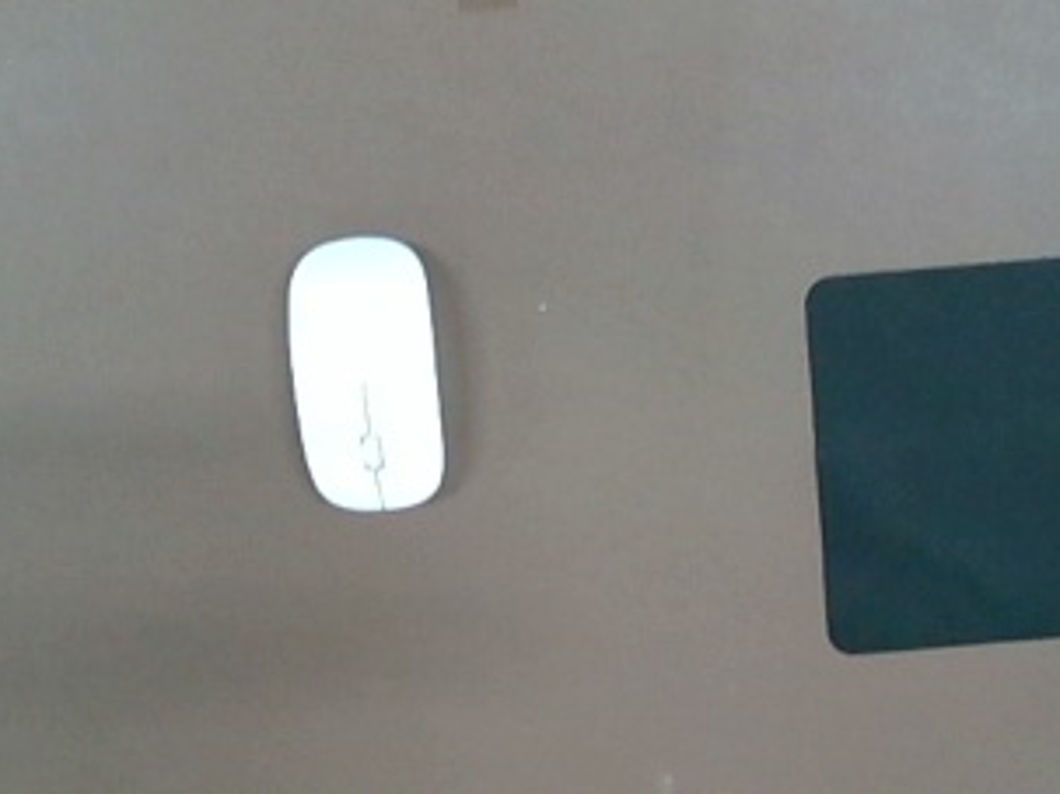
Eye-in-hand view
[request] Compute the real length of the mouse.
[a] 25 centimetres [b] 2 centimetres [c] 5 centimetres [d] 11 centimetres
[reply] [d] 11 centimetres
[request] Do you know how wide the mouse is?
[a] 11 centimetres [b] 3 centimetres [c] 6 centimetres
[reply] [c] 6 centimetres
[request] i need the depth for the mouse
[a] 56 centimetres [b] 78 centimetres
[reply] [a] 56 centimetres
